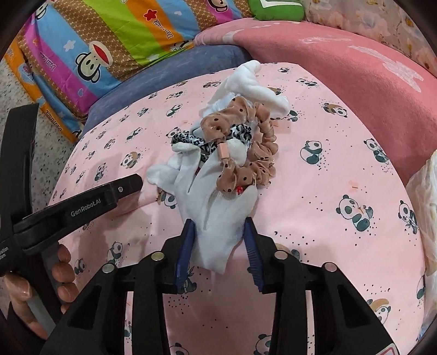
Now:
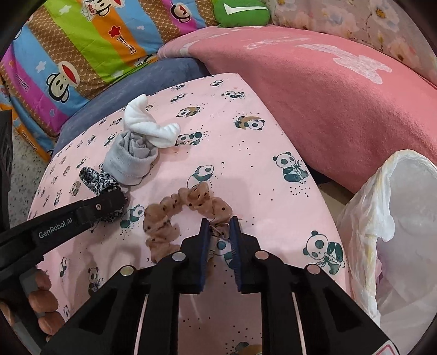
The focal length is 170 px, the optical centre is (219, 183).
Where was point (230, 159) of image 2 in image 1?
[332, 137]
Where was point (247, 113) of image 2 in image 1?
[329, 101]
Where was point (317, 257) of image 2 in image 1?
[406, 220]
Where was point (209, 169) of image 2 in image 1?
[317, 144]
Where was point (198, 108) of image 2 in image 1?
[279, 90]
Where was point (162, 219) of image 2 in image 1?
moved
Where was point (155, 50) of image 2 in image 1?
[191, 36]
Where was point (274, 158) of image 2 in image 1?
[365, 142]
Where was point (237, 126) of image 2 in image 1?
[326, 110]
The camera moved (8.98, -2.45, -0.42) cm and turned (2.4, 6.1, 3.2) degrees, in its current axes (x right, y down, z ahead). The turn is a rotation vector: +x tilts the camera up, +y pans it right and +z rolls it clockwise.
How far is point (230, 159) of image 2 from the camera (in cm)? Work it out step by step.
Match in image 1: (332, 137)
Lens distortion: too large to triangulate
Estimated depth ≈ 16.3 cm
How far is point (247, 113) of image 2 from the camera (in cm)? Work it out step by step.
Match in image 1: (329, 101)
Lens distortion: too large to triangulate
Estimated depth ≈ 20.1 cm
